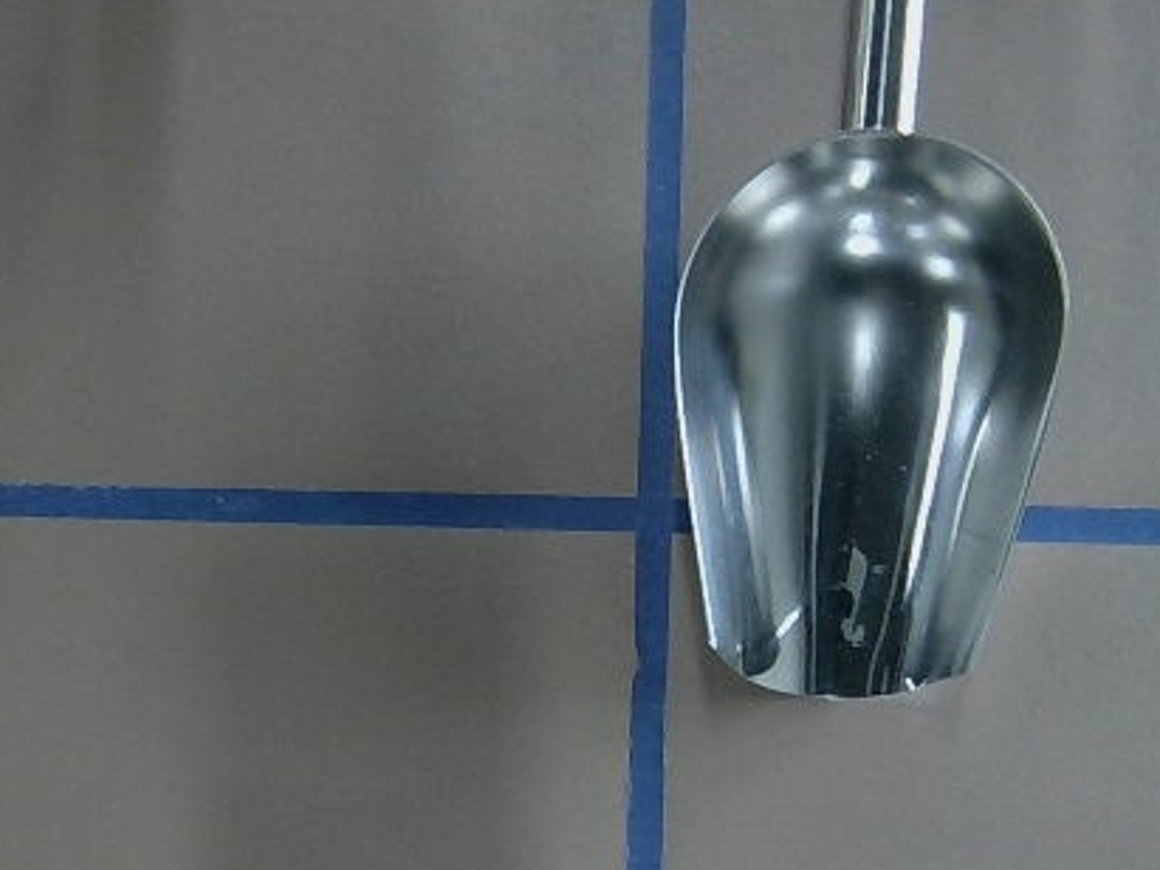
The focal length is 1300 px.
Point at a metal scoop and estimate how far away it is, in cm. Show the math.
Pixel: (876, 416)
Edge pixels: (684, 275), (1062, 275)
Apparent size = 1062 - 684 = 378 px
Real size ≈ 9.3 cm
Depth = focal length * real size / apparent size = 1300 * 9.3 / 378 = 32.0 cm
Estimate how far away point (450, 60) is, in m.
0.388
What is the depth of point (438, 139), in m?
0.386
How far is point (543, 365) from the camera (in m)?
0.379
